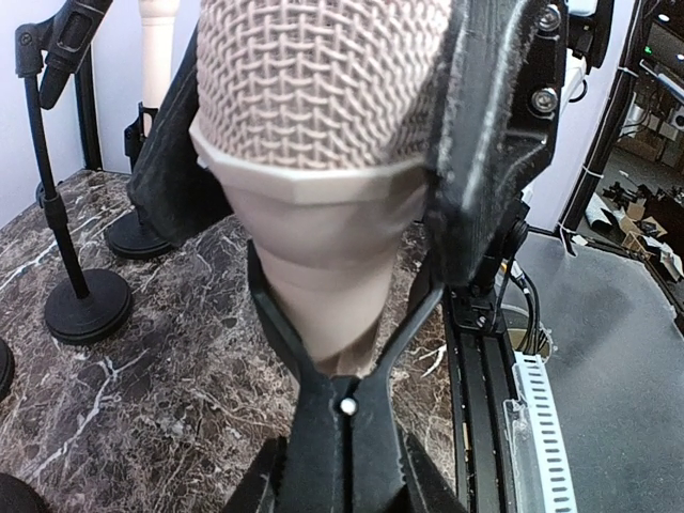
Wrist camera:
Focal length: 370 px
Viewing this photo upside down, on which side of the pale microphone at pixel column 312, row 125 does the black microphone at pixel column 77, row 21 appear: right or left?
(A) left (B) right
Answer:
(B)
If a radar at the camera scanned the scene, which of the black microphone at pixel column 77, row 21 or the pale microphone at pixel column 312, row 125 would give the shorter echo delay?
(A) the black microphone (B) the pale microphone
Answer:
(B)
To guide a person at the camera from the black stand pole at pixel column 89, row 305 to the pale microphone at pixel column 312, row 125, do I say go left or right?
(A) right (B) left
Answer:
(A)
Would a leftward sideways sweep of the gripper, in the camera's view, be the direction that could clip the black stand pole at pixel column 89, row 305?
(A) no (B) yes
Answer:
(B)
Suppose the gripper picks items starting from the bottom of the frame and working up. Which of the pale microphone at pixel column 312, row 125 or the black stand pole at pixel column 89, row 305 does it pick first?
(A) the pale microphone (B) the black stand pole
Answer:
(B)
Pulling the black microphone at pixel column 77, row 21 toward the side edge of the photo it's farthest from: right or left?
(A) left (B) right
Answer:
(B)
